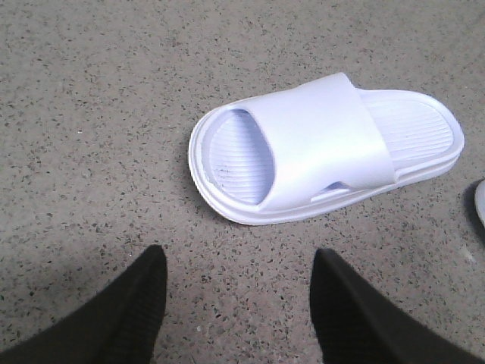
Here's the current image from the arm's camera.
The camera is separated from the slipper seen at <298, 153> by 0.232 m.
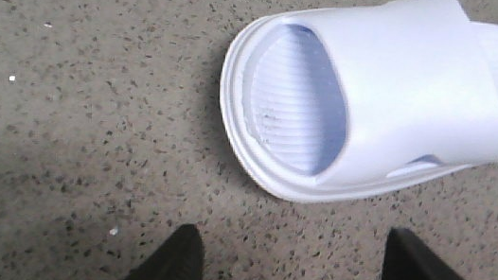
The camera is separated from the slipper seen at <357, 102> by 0.194 m.
